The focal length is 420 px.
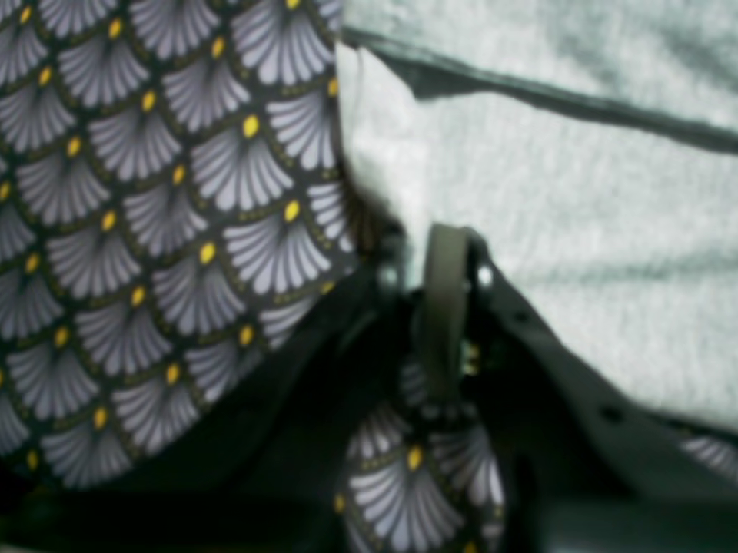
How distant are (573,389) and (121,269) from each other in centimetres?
12.8

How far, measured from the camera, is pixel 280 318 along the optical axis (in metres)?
0.12

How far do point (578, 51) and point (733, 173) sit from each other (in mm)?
53

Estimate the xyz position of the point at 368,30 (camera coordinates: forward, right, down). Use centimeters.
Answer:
(12.2, 0.0, -7.1)

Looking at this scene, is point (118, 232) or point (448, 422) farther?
point (118, 232)

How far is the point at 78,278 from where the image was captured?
5.40 inches

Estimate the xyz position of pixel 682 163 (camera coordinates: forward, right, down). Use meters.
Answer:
(0.104, 0.085, -0.031)

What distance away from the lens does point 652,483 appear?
1.83 inches

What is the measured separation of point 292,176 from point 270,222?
0.048 ft

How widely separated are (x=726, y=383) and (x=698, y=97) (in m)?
0.07

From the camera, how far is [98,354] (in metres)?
0.13

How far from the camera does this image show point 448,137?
11.8 centimetres

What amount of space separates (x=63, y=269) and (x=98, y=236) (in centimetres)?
1.5

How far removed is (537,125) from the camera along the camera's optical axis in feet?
0.37

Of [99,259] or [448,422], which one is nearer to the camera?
[448,422]

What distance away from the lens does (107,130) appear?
13.6 centimetres

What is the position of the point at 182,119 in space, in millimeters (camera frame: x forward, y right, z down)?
(130, -54, -46)

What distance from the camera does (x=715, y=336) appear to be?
9.8 cm

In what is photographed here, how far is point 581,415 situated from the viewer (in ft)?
0.19

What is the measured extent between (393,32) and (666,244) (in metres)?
0.10
